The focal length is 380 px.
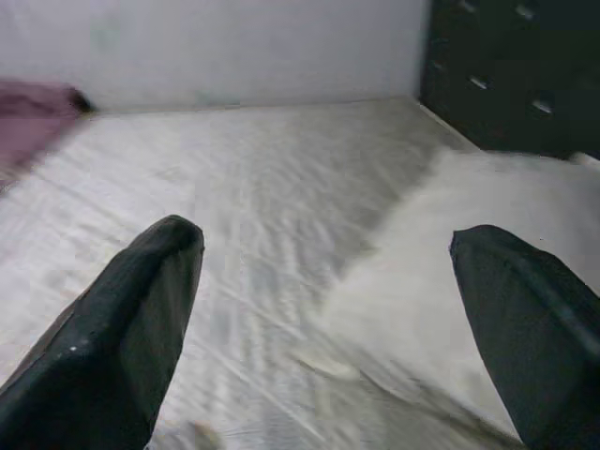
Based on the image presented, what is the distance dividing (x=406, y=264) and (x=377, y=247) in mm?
65

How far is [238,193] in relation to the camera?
88.9cm

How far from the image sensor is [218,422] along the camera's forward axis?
1.478 ft

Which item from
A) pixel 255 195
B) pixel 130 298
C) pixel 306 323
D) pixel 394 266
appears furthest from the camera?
pixel 255 195

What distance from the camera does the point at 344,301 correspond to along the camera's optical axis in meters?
0.493

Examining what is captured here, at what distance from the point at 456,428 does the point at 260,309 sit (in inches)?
12.00

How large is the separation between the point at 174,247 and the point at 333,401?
1.465 feet

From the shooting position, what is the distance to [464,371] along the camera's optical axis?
1.249 ft

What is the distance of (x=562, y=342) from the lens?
63 millimetres

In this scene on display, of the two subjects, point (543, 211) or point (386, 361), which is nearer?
point (386, 361)

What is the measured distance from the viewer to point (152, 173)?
98.6cm

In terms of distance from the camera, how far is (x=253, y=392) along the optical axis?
48.1 cm

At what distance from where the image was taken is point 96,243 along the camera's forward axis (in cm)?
75.3

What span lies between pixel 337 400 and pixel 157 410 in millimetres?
440

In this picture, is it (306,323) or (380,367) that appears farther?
(306,323)

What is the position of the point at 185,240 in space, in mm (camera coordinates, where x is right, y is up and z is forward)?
(-26, -4, 88)

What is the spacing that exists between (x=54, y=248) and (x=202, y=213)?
0.288 m

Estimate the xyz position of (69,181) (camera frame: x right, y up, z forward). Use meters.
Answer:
(-0.583, 0.105, 0.967)

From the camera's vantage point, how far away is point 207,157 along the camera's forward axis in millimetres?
1053

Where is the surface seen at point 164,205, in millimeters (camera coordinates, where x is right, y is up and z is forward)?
(-302, 38, 855)

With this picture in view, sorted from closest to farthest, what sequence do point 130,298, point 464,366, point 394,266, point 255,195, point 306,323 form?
1. point 130,298
2. point 464,366
3. point 394,266
4. point 306,323
5. point 255,195

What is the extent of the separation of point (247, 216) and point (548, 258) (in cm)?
75.6

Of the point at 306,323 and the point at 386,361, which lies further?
the point at 306,323
